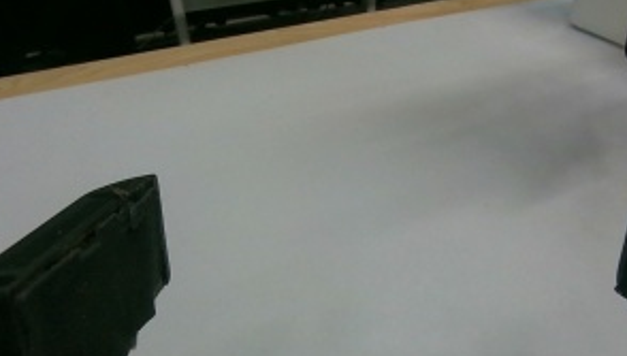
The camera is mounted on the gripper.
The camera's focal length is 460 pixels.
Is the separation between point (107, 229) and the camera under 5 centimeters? No
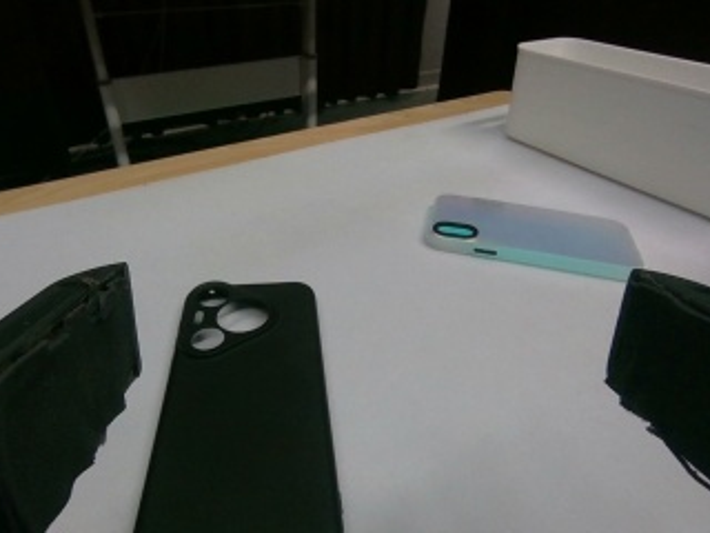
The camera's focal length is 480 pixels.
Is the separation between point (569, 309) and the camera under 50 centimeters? Yes
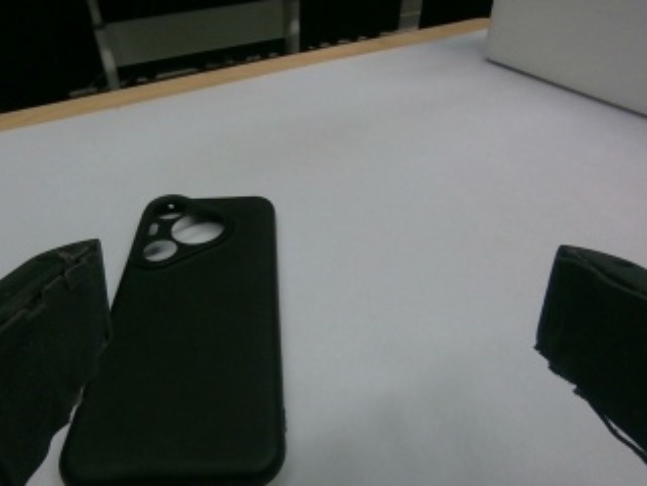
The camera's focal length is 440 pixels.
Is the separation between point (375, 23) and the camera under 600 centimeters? Yes
